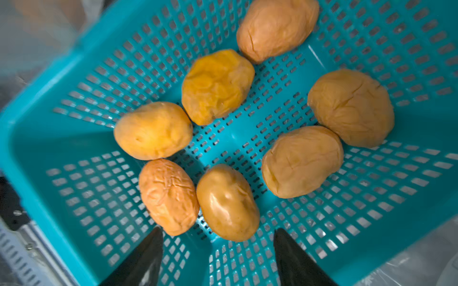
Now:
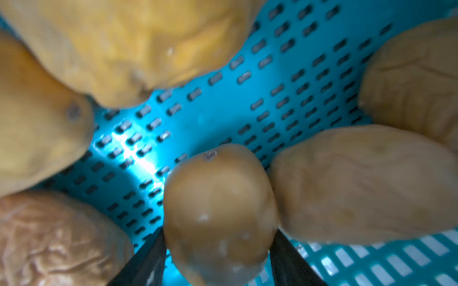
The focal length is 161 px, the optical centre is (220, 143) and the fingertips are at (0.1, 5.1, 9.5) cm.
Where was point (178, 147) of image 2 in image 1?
[222, 148]
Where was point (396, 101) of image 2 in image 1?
[316, 106]
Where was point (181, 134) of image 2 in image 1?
[223, 141]
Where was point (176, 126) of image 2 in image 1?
[221, 137]
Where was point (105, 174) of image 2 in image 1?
[189, 161]
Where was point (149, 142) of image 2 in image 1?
[209, 145]
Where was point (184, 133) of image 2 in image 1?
[225, 140]
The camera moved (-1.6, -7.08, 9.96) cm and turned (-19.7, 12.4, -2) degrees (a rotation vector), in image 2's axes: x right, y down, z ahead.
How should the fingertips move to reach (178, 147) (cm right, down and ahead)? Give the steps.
Same point in image 1: (222, 148)
Lens distortion: small
Corrected for the turn = (222, 148) rotated by (19.7, -12.4, 2) degrees = (186, 90)
Parallax in y = 90 − 147 = -57 px
Pixels from centre = 90 − 143 = -53 px
Depth = (focal length × move down − pixels from centre × move ahead) ÷ parallax = (161 × (-7.08) − (-53) × 9.96) ÷ (-57) = (-1139.88 − (-527.88)) ÷ (-57) = -612 ÷ (-57) = 10.7 cm
Right of the camera = (x − centre x) × depth ÷ focal length = (178 − 220) × 10.7 ÷ 161 = -2.8 cm
Down from the camera = (y − centre y) × depth ÷ focal length = (147 − 143) × 10.7 ÷ 161 = 0.3 cm
From the fingertips = (right, down, depth) − fingertips = (-2.8, 0.3, 10.7) − (0.1, 5.1, 9.5) = (-2.9, -4.8, 1.2) cm
Would the fingertips close on that exact spot? no
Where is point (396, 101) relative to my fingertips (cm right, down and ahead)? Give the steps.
Same point in image 1: (316, 106)
Lens distortion: small
Corrected for the turn = (316, 106) rotated by (19.7, -12.4, 2) degrees = (285, 51)
Parallax in x = 285 − 396 = -111 px
Pixels from centre = 285 − 220 = 65 px
Depth = (focal length × move right − pixels from centre × move ahead) ÷ parallax = (161 × (-1.6) − 65 × 9.96) ÷ (-111) = (-257.6 − 647.4) ÷ (-111) = -905 ÷ (-111) = 8.2 cm
Right of the camera ≈ 9.1 cm
Down from the camera ≈ -2.0 cm
From the fingertips = (right, down, depth) − fingertips = (9.1, -2.0, 8.2) − (0.1, 5.1, 9.5) = (9.0, -7.1, -1.3) cm
Would the fingertips close on that exact spot? no
